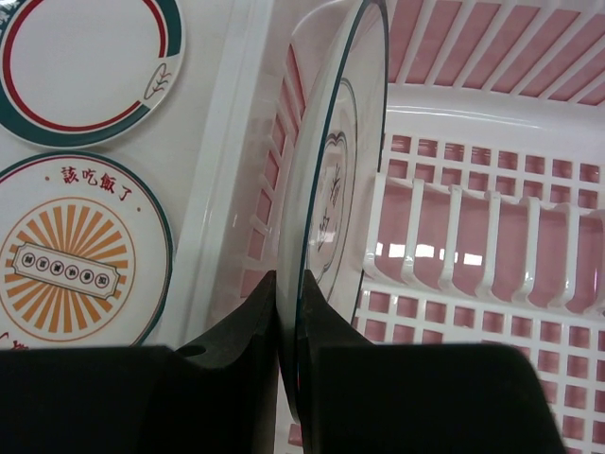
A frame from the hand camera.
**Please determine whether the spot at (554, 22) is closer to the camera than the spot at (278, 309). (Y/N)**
N.

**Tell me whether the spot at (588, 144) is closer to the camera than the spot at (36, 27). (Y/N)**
Y.

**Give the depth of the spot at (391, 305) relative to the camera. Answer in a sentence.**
From the lens, the spot at (391, 305) is about 25.9 cm away.

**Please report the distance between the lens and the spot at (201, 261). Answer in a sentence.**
The estimated depth of the spot at (201, 261) from the camera is 13.9 cm.

